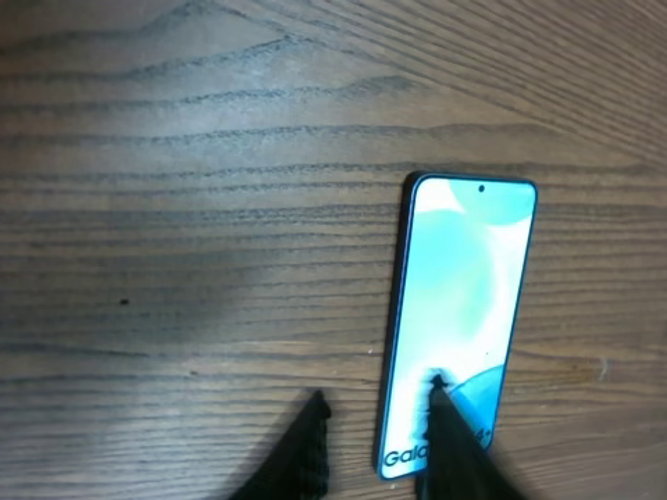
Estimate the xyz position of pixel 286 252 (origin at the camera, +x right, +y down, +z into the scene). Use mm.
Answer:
(-19, 1, 185)

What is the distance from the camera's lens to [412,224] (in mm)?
195

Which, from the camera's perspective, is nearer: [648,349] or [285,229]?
[285,229]

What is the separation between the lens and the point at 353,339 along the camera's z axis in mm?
209

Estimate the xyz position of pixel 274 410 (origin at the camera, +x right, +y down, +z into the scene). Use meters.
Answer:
(-0.026, 0.071, 0.201)

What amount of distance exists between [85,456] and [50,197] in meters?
0.097

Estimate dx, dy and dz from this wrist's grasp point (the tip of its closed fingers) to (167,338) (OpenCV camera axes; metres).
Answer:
(-0.068, 0.000, 0.080)

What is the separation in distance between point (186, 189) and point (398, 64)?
3.84 inches

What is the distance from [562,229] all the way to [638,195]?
0.221 feet

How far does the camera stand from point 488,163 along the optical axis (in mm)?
214

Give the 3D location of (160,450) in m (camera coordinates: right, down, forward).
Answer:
(-0.069, 0.081, 0.185)

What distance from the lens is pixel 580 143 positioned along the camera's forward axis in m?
0.236

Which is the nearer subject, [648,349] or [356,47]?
[356,47]

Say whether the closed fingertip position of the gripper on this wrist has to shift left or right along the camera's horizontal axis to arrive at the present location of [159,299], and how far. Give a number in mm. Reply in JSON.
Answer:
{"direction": "left", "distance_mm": 69}

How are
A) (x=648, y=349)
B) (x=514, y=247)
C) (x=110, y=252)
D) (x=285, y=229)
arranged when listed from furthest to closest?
(x=648, y=349) > (x=514, y=247) > (x=285, y=229) > (x=110, y=252)

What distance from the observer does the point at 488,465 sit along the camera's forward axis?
0.196 feet

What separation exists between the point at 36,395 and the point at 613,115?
29.8 centimetres

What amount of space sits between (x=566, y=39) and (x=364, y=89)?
0.377 feet

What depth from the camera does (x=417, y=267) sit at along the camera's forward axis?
202 mm

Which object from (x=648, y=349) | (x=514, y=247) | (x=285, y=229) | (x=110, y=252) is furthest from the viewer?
(x=648, y=349)

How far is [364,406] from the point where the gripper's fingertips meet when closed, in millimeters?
134

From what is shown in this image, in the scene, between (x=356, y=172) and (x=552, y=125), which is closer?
(x=356, y=172)

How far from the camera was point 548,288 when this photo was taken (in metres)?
0.254

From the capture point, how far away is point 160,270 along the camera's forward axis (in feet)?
0.550

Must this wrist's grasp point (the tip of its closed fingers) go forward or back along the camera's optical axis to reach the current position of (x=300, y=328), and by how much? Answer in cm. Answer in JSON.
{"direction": "forward", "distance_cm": 10.1}

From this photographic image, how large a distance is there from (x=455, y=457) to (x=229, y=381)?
0.140 m

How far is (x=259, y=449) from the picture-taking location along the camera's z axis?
0.203 metres
